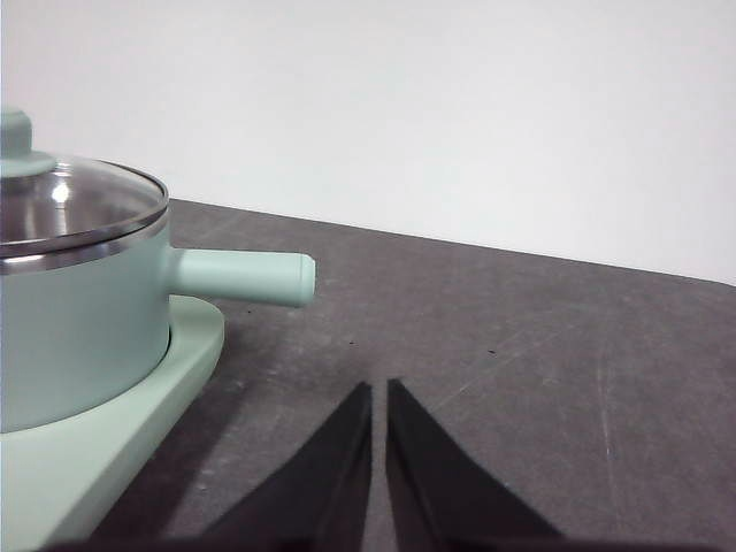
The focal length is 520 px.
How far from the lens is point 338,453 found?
87 millimetres

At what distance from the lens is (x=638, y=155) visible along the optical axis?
674 mm

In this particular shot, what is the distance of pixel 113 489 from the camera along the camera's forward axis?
0.784 feet

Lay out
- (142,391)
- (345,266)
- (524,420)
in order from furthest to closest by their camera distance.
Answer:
(345,266), (524,420), (142,391)

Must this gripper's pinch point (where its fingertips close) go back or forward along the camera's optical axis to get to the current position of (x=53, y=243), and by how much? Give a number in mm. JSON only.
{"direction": "forward", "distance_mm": 98}

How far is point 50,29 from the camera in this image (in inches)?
27.81

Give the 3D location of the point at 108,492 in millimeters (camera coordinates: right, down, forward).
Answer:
(-121, 99, 235)

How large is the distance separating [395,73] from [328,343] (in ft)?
1.301

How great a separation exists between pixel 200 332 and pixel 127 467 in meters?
0.106

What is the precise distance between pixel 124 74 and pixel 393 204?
41.4cm

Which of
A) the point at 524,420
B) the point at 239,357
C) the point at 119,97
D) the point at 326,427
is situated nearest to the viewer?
the point at 326,427

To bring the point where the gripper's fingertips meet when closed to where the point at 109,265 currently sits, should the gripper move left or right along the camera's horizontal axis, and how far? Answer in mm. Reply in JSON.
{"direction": "left", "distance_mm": 126}

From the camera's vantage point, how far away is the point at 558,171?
2.282ft

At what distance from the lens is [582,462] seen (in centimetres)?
35.5

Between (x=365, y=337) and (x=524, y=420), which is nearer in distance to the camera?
(x=524, y=420)

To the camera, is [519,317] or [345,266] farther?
[345,266]

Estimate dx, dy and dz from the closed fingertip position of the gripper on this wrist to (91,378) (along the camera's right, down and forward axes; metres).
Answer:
(-0.142, 0.022, 0.134)

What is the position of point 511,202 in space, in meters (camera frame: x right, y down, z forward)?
(0.186, -0.099, 0.721)

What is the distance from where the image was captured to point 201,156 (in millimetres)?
756

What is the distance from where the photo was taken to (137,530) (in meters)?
0.266

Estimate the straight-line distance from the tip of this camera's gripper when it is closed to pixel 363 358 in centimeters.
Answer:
32.2

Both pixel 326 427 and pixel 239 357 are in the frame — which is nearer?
pixel 326 427

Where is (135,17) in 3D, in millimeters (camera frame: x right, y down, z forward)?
(-321, -341, 690)

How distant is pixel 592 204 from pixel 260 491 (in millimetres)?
712

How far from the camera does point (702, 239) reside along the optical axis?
70.5cm

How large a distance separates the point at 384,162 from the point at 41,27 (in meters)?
0.503

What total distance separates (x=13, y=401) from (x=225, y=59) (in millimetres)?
579
